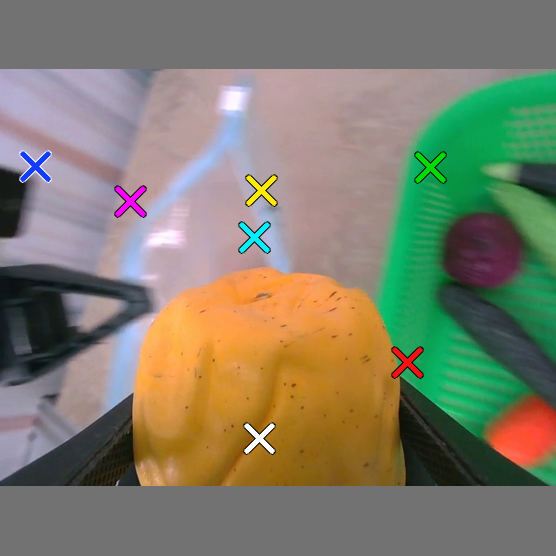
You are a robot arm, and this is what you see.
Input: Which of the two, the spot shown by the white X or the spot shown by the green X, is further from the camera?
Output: Farther: the spot shown by the green X
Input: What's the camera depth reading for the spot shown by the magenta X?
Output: I'd estimate 0.652 m.
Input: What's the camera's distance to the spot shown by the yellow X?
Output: Somewhere near 0.485 m.
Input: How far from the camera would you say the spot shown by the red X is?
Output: I'd estimate 0.295 m.
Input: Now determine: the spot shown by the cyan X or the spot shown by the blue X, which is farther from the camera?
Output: The more distant is the spot shown by the blue X.
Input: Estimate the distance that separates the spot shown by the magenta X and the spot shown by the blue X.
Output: Around 0.170 m, point to point.
